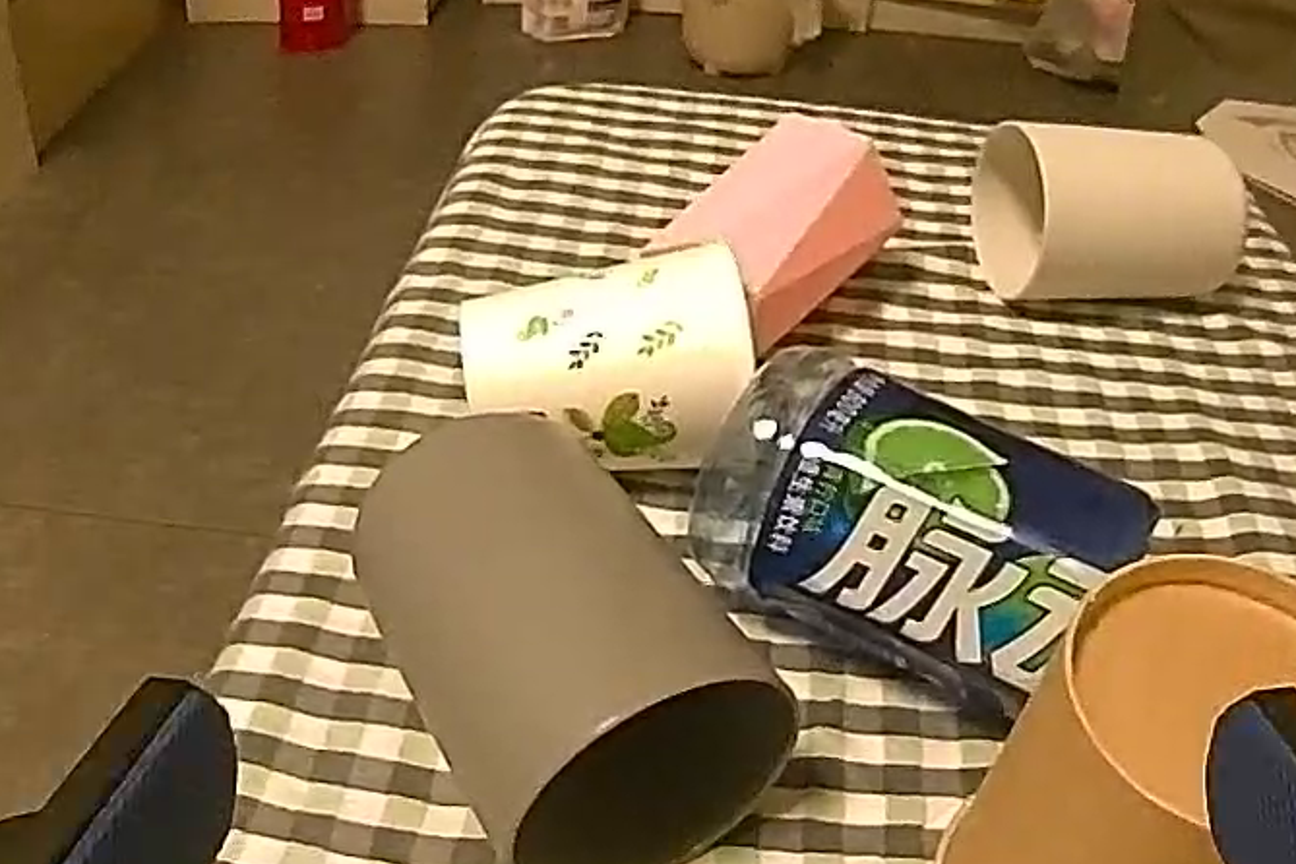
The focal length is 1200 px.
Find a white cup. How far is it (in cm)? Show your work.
Position in the image: (1078, 214)
Edge pixels: (1109, 128), (1109, 297)
Size in pixels = 297 - 128 = 169 px
Actual size: about 6.7 cm
Depth = focal length * actual size / size in pixels = 1200 * 6.7 / 169 = 47.6 cm
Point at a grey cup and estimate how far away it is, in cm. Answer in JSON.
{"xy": [605, 711], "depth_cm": 21.4}
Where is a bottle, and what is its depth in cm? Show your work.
Position in the image: (938, 547)
Edge pixels: (856, 652), (969, 414)
Size in pixels = sqrt((969 - 856)^2 + (652 - 414)^2) = 263 px
Actual size: about 6.6 cm
Depth = focal length * actual size / size in pixels = 1200 * 6.6 / 263 = 30.1 cm
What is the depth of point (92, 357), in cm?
118.0
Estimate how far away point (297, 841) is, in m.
0.250
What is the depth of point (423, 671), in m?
0.244
